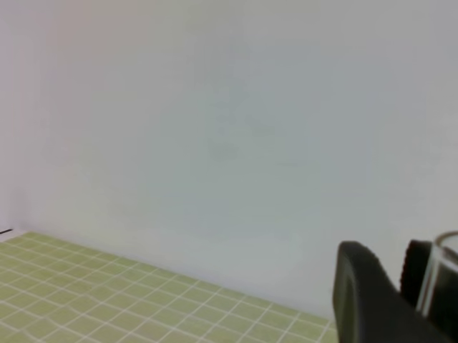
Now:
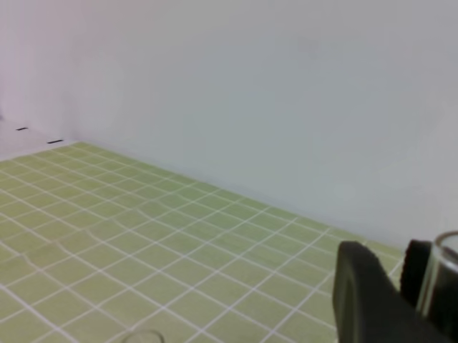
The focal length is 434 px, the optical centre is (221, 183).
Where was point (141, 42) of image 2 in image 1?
[86, 150]
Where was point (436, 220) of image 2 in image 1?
[318, 287]
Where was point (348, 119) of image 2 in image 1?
[251, 214]
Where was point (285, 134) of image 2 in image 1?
[206, 224]
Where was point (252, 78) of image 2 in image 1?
[178, 182]
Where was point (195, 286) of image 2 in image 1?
out of view
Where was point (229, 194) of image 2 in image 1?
[165, 273]
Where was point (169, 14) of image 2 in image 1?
[110, 131]
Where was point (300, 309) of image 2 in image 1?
out of view
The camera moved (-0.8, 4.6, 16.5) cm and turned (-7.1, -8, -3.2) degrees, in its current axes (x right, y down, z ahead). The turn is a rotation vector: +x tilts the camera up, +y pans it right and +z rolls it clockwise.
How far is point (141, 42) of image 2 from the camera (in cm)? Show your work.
Match in image 1: (86, 150)
Lens distortion: small
With the camera's turn undone = (86, 150) rotated by (7.1, 8, 3.2) degrees = (152, 91)
Parallax in y = 91 - 42 = 49 px
Pixels from centre = 91 - 183 = -92 px
Depth = (focal length × move down - pixels from centre × move ahead) / parallax = (434 × 4.6 - (-92) × 16.5) / 49 = (1996.4 - (-1518)) / 49 = 3514.4 / 49 = 71.7 cm
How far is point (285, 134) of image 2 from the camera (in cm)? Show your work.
Match in image 1: (206, 224)
Lens distortion: small
With the camera's turn undone = (206, 224) rotated by (7.1, 8, 3.2) degrees = (266, 171)
Parallax in y = 171 - 134 = 37 px
Pixels from centre = 171 - 183 = -12 px
Depth = (focal length × move down - pixels from centre × move ahead) / parallax = (434 × 4.6 - (-12) × 16.5) / 37 = (1996.4 - (-198)) / 37 = 2194.4 / 37 = 59.3 cm
